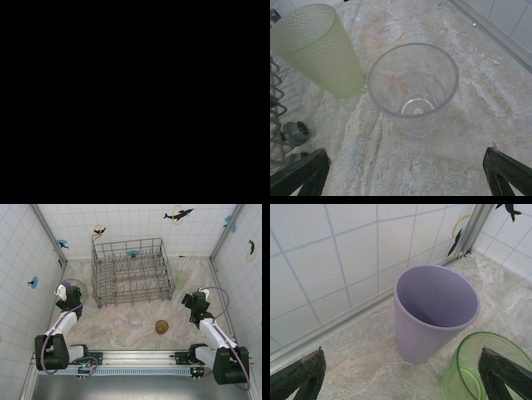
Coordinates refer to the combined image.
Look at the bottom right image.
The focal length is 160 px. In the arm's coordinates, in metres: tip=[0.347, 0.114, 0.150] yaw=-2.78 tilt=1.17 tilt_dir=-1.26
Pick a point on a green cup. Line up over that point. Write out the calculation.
Green cup: at (475, 371)
Spot straight below the gripper: (387, 398)
Gap right in the image ≈ 0.130 m
Gap up in the image ≈ 0.038 m
Image right, in the arm's axes = (cos(yaw), sin(yaw)) = (cos(-2.78), sin(-2.78)) = (-0.935, -0.354)
Image up, in the arm's axes = (-sin(yaw), cos(yaw)) = (0.354, -0.935)
Move = gap right × image right + gap up × image up = 0.130 × (-0.935, -0.354) + 0.038 × (0.354, -0.935) = (-0.108, -0.082) m
New position = tip + move = (0.347, 0.114) + (-0.108, -0.082) = (0.239, 0.032) m
Distance to move = √((-0.108)² + (-0.082)²) = 0.136 m
Lined up already (within 0.02 m)? 0.136 ≥ 0.02, so no
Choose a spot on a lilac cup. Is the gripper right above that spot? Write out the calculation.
Lilac cup: at (433, 310)
Spot straight below the gripper: (387, 398)
Gap right in the image ≈ 0.058 m
Gap up in the image ≈ 0.106 m
Image right, in the arm's axes = (cos(yaw), sin(yaw)) = (cos(-2.78), sin(-2.78)) = (-0.935, -0.354)
Image up, in the arm's axes = (-sin(yaw), cos(yaw)) = (0.354, -0.935)
Move = gap right × image right + gap up × image up = 0.058 × (-0.935, -0.354) + 0.106 × (0.354, -0.935) = (-0.017, -0.120) m
New position = tip + move = (0.347, 0.114) + (-0.017, -0.120) = (0.330, -0.006) m
Distance to move = √((-0.017)² + (-0.120)²) = 0.121 m
Lined up (within 0.02 m)? 0.121 ≥ 0.02, so no
